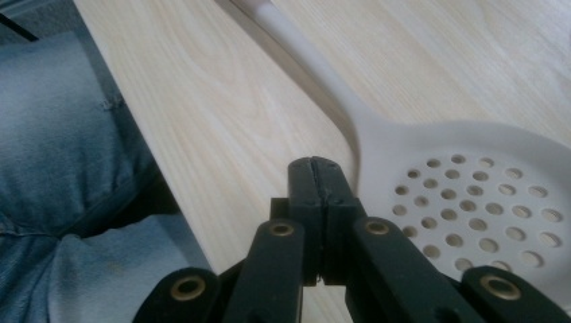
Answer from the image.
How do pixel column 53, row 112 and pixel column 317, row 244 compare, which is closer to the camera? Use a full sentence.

Of pixel column 53, row 112 and pixel column 317, row 244, the one in front from the camera's view is pixel column 317, row 244.

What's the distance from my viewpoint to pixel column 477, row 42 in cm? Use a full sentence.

The estimated depth of pixel column 477, row 42 from the camera is 20.6 centimeters.

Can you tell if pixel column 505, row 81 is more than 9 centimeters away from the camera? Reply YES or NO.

YES

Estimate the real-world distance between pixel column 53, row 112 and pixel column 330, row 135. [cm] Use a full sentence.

The actual distance between pixel column 53, row 112 and pixel column 330, row 135 is close to 21.6 centimeters.

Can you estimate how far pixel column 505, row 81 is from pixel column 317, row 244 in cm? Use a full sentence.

The 3D distance between pixel column 317, row 244 and pixel column 505, row 81 comes to 19.7 centimeters.

